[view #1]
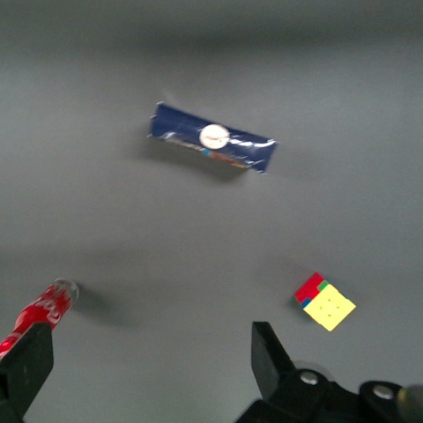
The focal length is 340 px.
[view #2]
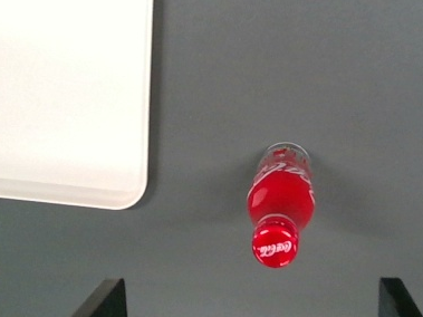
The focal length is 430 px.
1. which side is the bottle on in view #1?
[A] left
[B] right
A
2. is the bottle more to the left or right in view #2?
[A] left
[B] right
B
